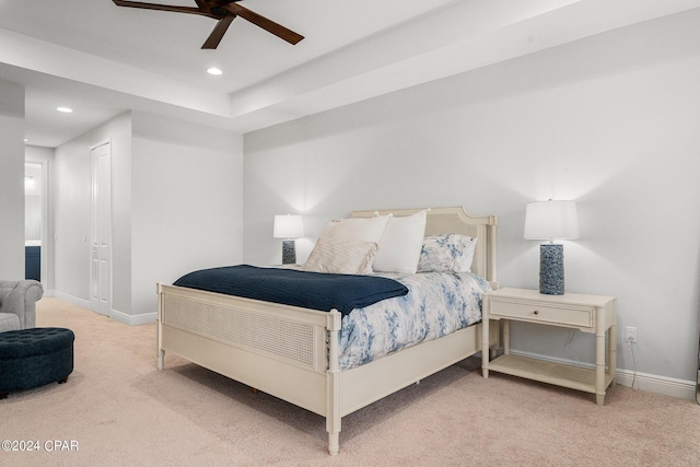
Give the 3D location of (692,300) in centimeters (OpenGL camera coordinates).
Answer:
(215, -42, -267)

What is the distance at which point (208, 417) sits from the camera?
2383mm

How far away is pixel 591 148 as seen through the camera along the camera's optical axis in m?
3.02

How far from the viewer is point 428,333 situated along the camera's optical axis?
2.62 m

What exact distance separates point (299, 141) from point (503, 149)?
8.26 feet

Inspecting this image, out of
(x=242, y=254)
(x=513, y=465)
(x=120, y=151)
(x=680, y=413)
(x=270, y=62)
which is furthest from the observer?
(x=242, y=254)

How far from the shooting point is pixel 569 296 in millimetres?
2865

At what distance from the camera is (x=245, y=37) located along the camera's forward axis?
352cm

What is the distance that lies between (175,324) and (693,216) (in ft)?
11.6

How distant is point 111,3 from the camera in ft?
9.84

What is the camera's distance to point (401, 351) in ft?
8.00

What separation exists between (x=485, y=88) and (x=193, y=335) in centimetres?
297

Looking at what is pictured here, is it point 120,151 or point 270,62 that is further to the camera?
point 120,151

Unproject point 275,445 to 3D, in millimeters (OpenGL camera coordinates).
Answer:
(-363, -1028, -2062)

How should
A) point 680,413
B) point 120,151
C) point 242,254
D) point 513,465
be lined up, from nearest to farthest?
point 513,465
point 680,413
point 120,151
point 242,254

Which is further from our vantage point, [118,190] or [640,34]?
[118,190]

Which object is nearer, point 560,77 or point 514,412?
point 514,412

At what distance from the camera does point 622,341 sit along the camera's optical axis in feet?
9.52

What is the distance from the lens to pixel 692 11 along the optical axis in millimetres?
2641

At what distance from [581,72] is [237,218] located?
4325 millimetres

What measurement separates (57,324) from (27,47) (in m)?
2.88

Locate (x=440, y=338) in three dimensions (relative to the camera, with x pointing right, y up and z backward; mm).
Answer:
(590, -687, -2785)

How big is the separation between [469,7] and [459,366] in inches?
104
